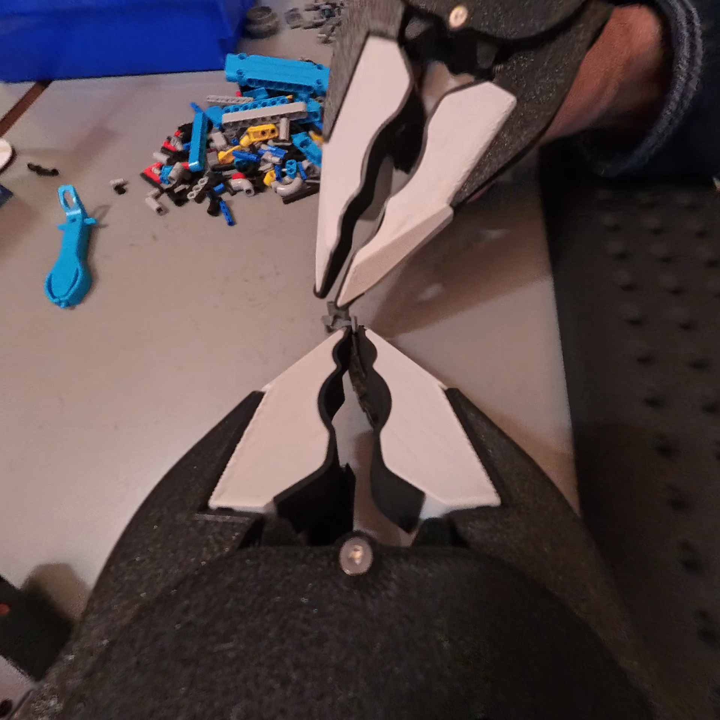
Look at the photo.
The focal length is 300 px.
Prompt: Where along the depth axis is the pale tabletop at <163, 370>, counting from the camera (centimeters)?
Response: From the viewpoint of this photo, the pale tabletop at <163, 370> is 18.7 cm away.

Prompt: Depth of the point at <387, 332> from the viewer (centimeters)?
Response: The point at <387, 332> lies at roughly 18.7 cm from the camera.

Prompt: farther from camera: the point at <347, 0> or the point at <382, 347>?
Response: Of the point at <347, 0> and the point at <382, 347>, the one with the larger depth is the point at <347, 0>.

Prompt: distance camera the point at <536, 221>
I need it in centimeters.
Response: In camera coordinates, the point at <536, 221> has a depth of 21.3 cm.

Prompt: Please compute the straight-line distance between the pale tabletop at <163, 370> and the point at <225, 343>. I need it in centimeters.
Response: The 3D distance between the pale tabletop at <163, 370> and the point at <225, 343> comes to 4.0 cm.

